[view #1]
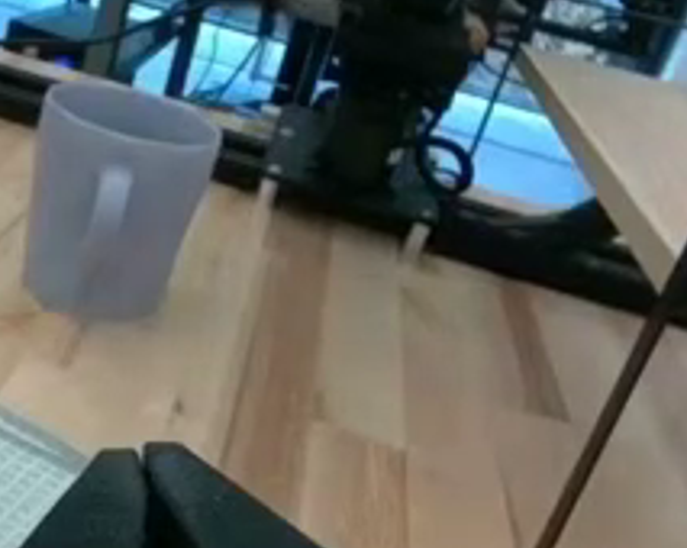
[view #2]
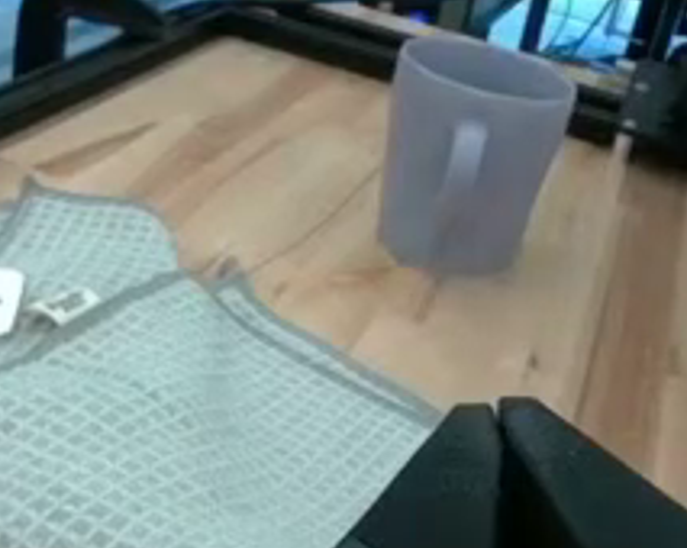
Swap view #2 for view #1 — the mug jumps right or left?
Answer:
Left
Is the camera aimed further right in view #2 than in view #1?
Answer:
No
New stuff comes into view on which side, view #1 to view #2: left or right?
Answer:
Left
